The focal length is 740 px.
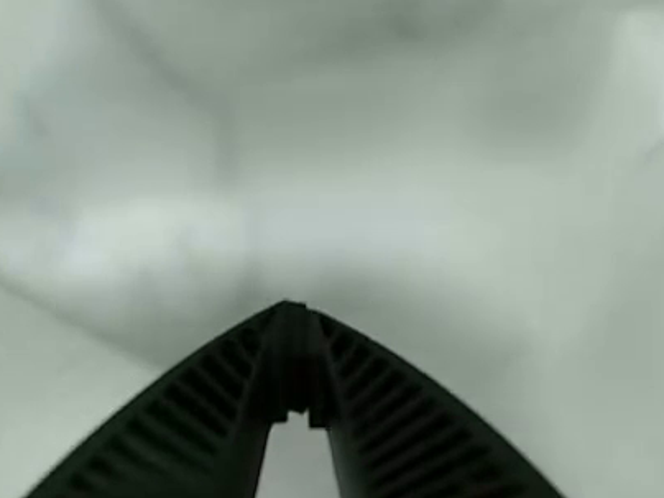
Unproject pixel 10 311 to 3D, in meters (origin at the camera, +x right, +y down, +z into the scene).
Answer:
(-0.070, 0.014, 0.165)

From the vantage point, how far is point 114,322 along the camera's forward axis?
165mm

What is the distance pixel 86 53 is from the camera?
5.47 inches

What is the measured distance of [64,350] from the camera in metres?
0.169

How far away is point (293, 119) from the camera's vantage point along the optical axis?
0.144 m

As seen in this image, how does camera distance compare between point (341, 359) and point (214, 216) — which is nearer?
point (341, 359)

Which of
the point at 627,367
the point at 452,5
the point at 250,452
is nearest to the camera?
the point at 250,452

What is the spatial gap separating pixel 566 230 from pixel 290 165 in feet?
0.194

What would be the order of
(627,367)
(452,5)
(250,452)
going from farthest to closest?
(627,367)
(452,5)
(250,452)

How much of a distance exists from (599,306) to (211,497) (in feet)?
0.343

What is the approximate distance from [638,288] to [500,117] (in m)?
0.050

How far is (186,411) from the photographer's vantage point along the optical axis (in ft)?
0.337

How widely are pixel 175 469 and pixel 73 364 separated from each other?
88 millimetres

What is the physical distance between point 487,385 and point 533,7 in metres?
0.085

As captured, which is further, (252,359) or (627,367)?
(627,367)

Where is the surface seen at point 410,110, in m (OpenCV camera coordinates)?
(0.015, -0.027, 0.143)

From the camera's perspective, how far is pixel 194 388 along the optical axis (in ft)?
0.355

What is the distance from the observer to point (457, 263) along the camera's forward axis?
158 mm

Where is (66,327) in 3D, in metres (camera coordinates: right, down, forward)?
(-0.059, 0.017, 0.166)

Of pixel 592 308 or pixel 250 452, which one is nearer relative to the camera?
pixel 250 452

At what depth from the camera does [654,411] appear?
17.4cm

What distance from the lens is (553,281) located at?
160 millimetres
